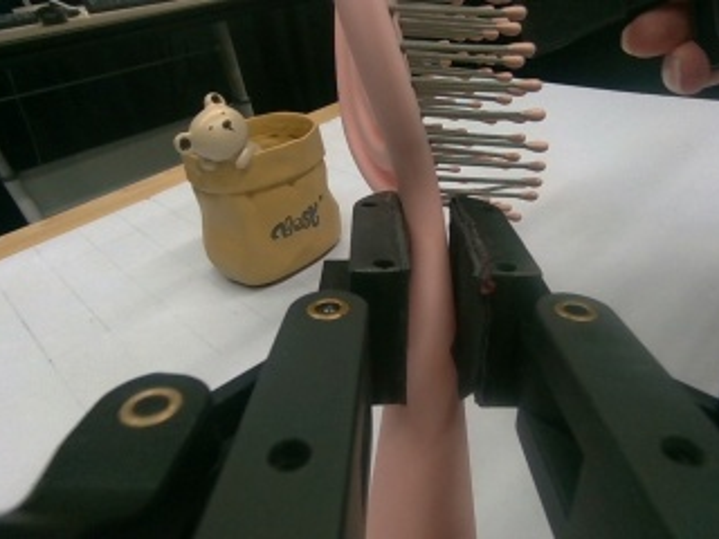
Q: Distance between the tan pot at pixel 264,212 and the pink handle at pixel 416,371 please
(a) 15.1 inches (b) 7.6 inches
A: (b) 7.6 inches
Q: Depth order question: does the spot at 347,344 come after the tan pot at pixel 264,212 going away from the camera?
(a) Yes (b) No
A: (b) No
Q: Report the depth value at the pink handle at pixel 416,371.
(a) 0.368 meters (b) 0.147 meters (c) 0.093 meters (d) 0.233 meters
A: (c) 0.093 meters
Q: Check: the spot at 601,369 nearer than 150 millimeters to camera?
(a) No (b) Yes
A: (b) Yes
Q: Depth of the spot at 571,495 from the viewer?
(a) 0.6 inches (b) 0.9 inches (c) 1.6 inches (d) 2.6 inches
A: (d) 2.6 inches
